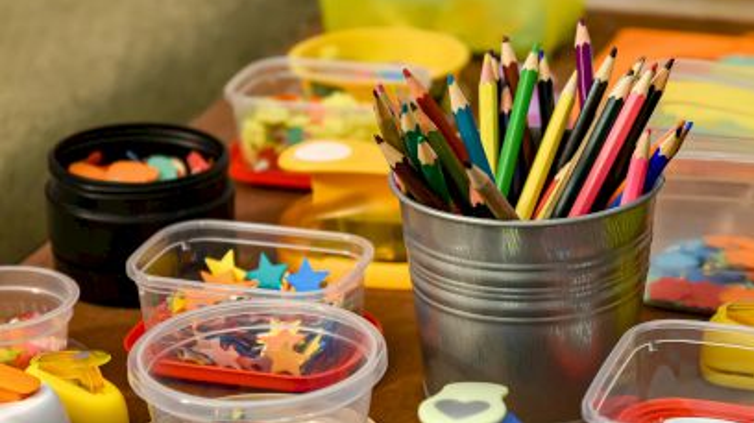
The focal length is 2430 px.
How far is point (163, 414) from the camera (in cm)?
107.5
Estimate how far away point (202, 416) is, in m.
1.055
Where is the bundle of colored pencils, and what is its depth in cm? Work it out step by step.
Location: (525, 157)
Edges: (385, 150), (692, 124)
Apparent size = sqrt((692 - 385)^2 + (150 - 124)^2) = 308 px
Actual size ≈ 14.0 cm
Distance from the camera = focal length * actual size / apparent size = 2430 * 14.0 / 308 = 110.5 cm
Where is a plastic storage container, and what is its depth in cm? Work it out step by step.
Location: (261, 386)
Edges: (130, 381), (370, 392)
Apparent size = sqrt((370 - 130)^2 + (392 - 381)^2) = 240 px
Actual size ≈ 11.2 cm
Distance from the camera = focal length * actual size / apparent size = 2430 * 11.2 / 240 = 113.4 cm
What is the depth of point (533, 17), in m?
1.512
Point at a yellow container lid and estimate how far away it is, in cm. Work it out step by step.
Location: (389, 48)
Edges: (292, 47), (470, 54)
Apparent size = sqrt((470 - 292)^2 + (54 - 47)^2) = 178 px
Actual size ≈ 11.0 cm
Distance from the camera = focal length * actual size / apparent size = 2430 * 11.0 / 178 = 150.2 cm
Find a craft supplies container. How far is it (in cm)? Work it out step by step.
Location: (525, 302)
Edges: (416, 309), (642, 292)
Apparent size = sqrt((642 - 416)^2 + (309 - 292)^2) = 227 px
Actual size ≈ 10.2 cm
Distance from the camera = focal length * actual size / apparent size = 2430 * 10.2 / 227 = 109.2 cm
